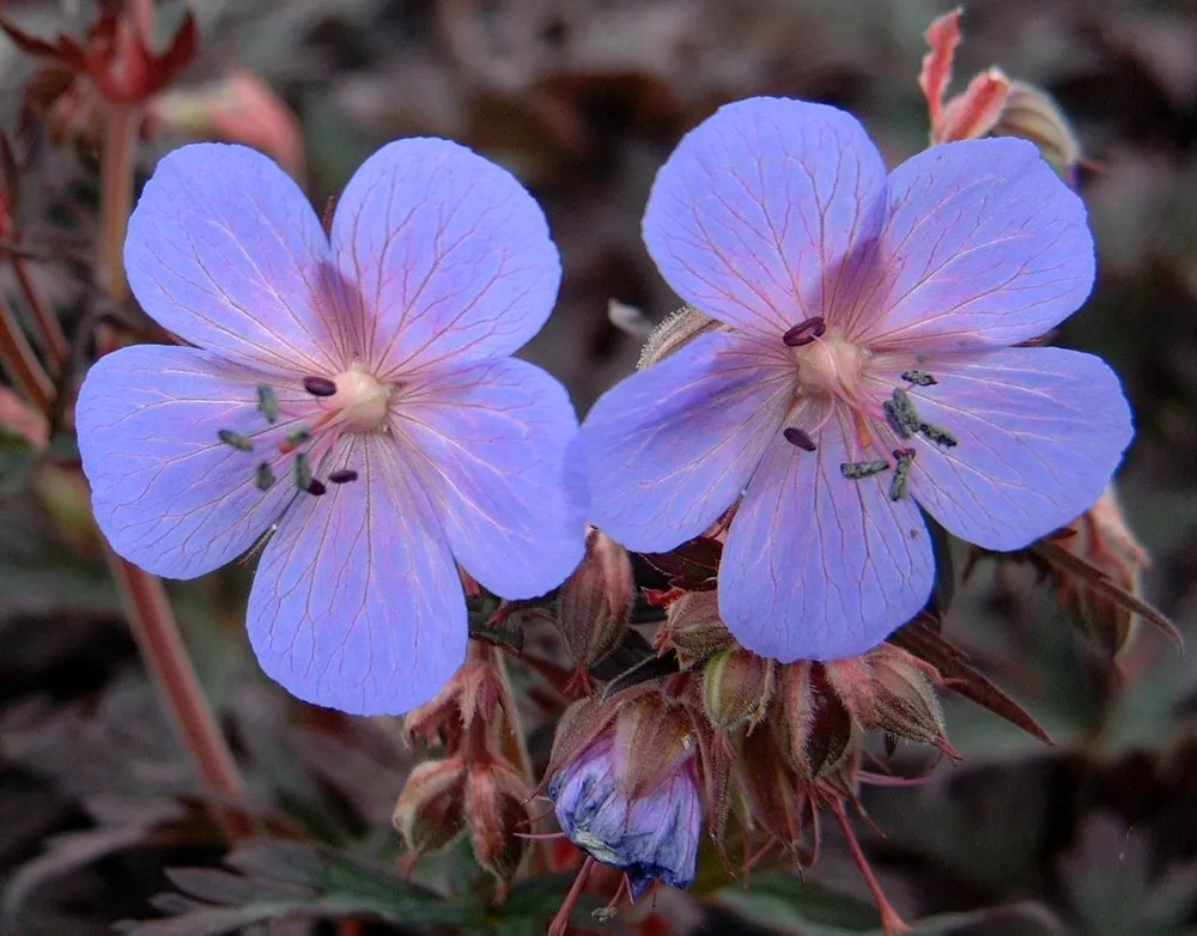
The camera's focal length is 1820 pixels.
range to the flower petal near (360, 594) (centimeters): 13.9
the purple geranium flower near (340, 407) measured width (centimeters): 4.3
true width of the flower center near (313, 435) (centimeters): 1.0
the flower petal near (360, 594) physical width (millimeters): 16
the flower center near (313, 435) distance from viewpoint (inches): 5.7
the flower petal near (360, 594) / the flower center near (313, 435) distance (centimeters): 1.4
